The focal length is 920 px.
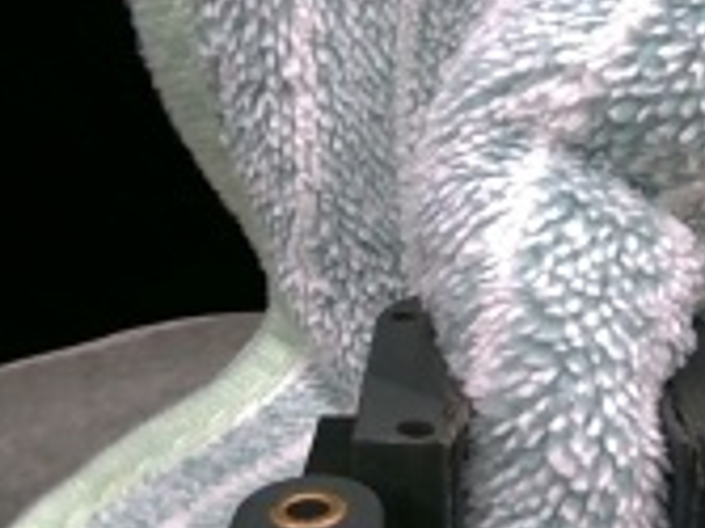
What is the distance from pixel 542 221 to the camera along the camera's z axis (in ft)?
0.256

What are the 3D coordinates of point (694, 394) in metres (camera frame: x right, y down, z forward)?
(0.029, 0.011, 0.076)

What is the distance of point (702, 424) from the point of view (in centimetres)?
7.1

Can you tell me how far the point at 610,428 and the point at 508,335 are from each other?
11 millimetres

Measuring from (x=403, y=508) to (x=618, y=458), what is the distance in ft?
0.059

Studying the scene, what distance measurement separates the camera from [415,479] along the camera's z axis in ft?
0.231

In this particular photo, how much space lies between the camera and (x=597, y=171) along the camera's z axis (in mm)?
79

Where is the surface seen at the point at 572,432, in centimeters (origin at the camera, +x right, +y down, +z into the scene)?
(1.8, 1.4, 7.2)

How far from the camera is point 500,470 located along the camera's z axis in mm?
74

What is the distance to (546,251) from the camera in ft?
0.253

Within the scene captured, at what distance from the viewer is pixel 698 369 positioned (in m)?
0.080

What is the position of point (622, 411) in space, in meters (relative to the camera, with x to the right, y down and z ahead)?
(0.022, 0.012, 0.073)

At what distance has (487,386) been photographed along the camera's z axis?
7.6 centimetres

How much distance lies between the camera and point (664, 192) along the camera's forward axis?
7.9 cm
